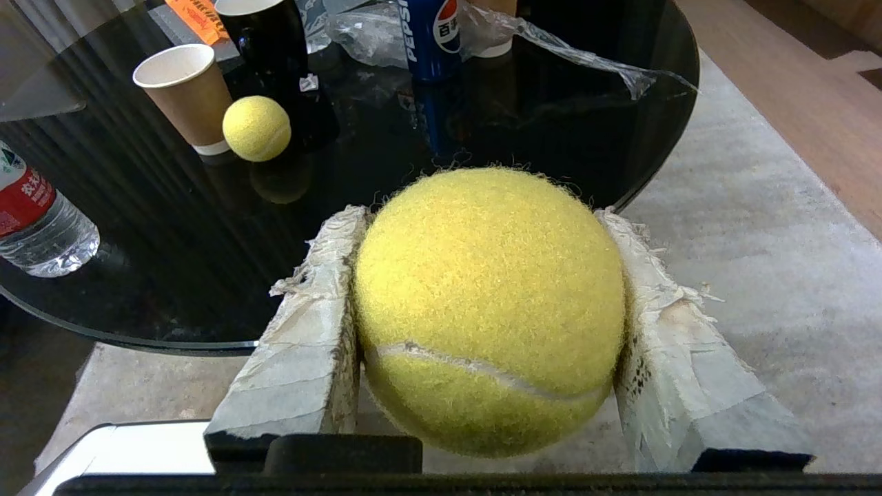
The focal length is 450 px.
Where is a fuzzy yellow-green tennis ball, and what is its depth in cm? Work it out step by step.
Position in the image: (255, 118)
Edges: (222, 128), (290, 128)
Size in the image = 290 - 222 = 68 px
Physical size ≈ 6.5 cm
Depth = focal length · physical size / size in the image = 450 · 6.5 / 68 = 43.0 cm
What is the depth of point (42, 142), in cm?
55.9
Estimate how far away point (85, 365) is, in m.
0.852
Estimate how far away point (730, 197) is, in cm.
92.3
